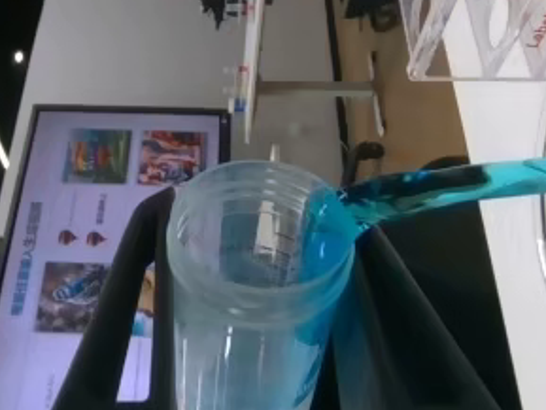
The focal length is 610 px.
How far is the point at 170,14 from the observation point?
428.0 cm

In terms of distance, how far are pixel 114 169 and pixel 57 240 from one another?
1.656ft

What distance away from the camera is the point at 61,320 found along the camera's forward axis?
9.134ft

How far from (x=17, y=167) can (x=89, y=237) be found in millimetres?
621

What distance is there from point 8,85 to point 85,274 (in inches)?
139.88

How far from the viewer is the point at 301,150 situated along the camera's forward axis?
3941 mm

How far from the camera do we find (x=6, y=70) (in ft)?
18.637

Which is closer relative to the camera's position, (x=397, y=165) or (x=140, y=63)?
(x=397, y=165)

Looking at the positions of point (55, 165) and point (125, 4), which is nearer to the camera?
point (55, 165)

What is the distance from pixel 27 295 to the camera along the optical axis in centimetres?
282.3

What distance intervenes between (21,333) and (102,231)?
25.38 inches

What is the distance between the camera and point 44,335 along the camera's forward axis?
8.986 ft

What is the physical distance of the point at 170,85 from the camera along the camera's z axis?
398.6 cm

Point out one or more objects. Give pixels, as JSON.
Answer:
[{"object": "tube", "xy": [250, 325]}]

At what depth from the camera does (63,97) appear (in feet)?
12.704

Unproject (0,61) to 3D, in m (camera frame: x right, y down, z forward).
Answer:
(-2.601, -1.376, 5.609)

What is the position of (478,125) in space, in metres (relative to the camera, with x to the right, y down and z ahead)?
(0.132, -0.051, 0.420)

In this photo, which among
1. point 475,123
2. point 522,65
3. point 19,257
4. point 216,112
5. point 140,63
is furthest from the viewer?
point 140,63
